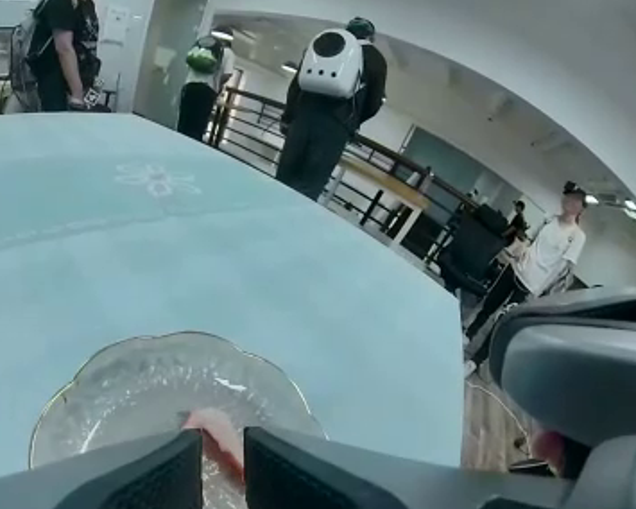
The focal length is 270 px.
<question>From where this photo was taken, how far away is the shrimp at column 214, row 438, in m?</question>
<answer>0.121 meters</answer>
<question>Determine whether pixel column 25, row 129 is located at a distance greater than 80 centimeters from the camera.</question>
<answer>No</answer>
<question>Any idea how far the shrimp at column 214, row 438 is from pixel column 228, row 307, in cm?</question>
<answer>12.5 centimeters</answer>
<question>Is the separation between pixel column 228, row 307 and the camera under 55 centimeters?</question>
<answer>Yes</answer>
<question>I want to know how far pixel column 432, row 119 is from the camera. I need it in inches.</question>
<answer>166.0 inches</answer>
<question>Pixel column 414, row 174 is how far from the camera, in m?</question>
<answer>3.025 meters</answer>
